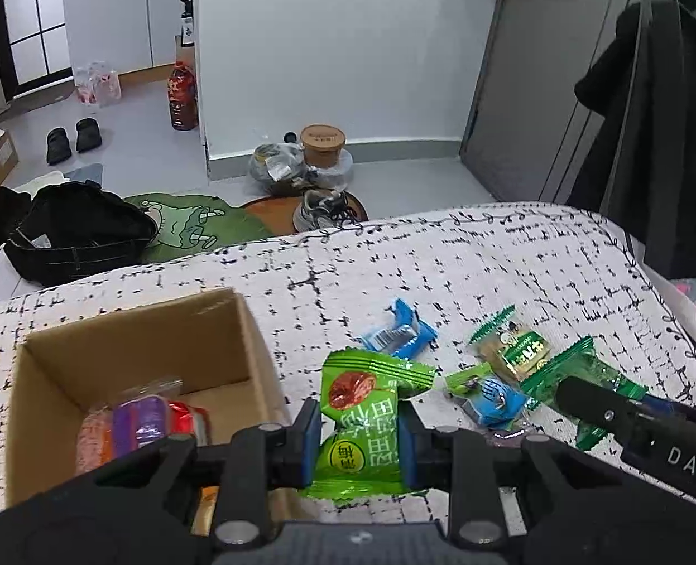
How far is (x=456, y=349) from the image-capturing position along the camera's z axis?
0.325 meters

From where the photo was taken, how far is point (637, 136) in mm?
406

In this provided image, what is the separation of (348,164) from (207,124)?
0.474m

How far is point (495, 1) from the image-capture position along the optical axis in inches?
42.68

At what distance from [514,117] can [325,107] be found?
614 millimetres

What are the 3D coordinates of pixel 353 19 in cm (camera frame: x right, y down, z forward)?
(1.1, -80.0, 106.9)

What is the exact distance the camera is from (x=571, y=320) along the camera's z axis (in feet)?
1.139

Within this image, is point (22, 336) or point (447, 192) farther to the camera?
point (447, 192)

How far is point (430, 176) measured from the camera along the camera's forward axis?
141.4cm

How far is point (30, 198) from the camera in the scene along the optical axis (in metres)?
1.165

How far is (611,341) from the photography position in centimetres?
33.6

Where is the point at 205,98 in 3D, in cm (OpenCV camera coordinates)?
(-44.3, -57.6, 114.2)

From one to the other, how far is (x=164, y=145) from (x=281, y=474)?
1623mm

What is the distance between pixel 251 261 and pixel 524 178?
1.093 meters

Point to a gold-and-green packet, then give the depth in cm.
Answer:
(517, 349), 30.4 cm

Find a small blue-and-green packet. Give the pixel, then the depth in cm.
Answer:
(492,396), 27.0 cm

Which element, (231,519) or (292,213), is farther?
(292,213)

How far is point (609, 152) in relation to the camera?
21.31 inches

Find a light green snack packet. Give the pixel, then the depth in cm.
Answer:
[360, 418], 13.1 cm

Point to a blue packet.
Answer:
[399,332]

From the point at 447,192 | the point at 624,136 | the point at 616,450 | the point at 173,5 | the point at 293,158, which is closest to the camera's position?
the point at 616,450

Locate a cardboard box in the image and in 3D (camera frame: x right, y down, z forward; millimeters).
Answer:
(251, 341), at (-51, 31, 212)
